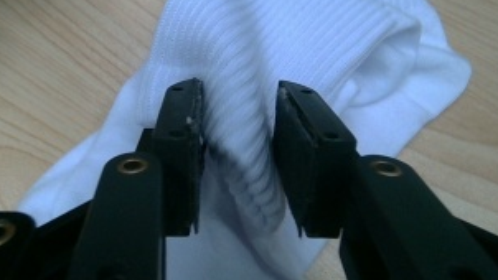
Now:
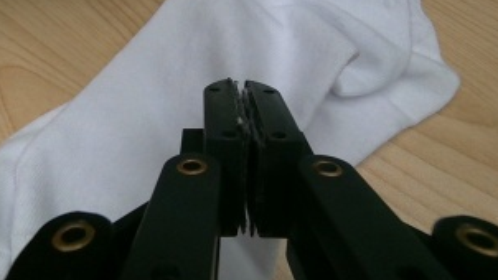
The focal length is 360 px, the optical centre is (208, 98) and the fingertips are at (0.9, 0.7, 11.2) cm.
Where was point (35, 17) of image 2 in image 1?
[15, 83]
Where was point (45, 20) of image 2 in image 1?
[27, 85]
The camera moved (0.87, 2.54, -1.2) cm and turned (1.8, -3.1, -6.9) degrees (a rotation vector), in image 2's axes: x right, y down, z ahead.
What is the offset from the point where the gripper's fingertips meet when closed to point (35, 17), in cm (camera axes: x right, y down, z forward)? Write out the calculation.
In image 1: (15, 83)
Lens distortion: small
Corrected for the turn = (15, 83) rotated by (-1.8, 3.1, 6.9) degrees = (42, 73)
Shift in y = 73 - 17 = 56 px
Pixels from centre = 73 - 98 = -25 px
Depth = (focal length * move down - pixels from centre * move ahead) / shift = (360 * 2.54 - (-25) * (-1.2)) / 56 = (914.4 - 30) / 56 = 884.4 / 56 = 15.8 cm
Right of the camera = (x - centre x) * depth / focal length = (35 - 208) * 15.8 / 360 = -7.6 cm
Down from the camera = (y - centre y) * depth / focal length = (17 - 98) * 15.8 / 360 = -3.6 cm
From the fingertips = (right, down, depth) - fingertips = (-7.6, -3.6, 15.8) - (0.9, 0.7, 11.2) = (-8.5, -4.3, 4.6) cm
If I closed now, would that point be between the fingertips? no
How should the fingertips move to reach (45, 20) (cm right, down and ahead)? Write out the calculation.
In image 1: (27, 85)
Lens distortion: small
Corrected for the turn = (27, 85) rotated by (-1.8, 3.1, 6.9) degrees = (53, 77)
Shift in y = 77 - 20 = 57 px
Pixels from centre = 77 - 98 = -21 px
Depth = (focal length * move down - pixels from centre * move ahead) / shift = (360 * 2.54 - (-21) * (-1.2)) / 57 = (914.4 - 25.2) / 57 = 889.2 / 57 = 15.6 cm
Right of the camera = (x - centre x) * depth / focal length = (45 - 208) * 15.6 / 360 = -7.1 cm
Down from the camera = (y - centre y) * depth / focal length = (20 - 98) * 15.6 / 360 = -3.4 cm
From the fingertips = (right, down, depth) - fingertips = (-7.1, -3.4, 15.6) - (0.9, 0.7, 11.2) = (-8.0, -4.1, 4.4) cm
If I closed now, would that point be between the fingertips? no
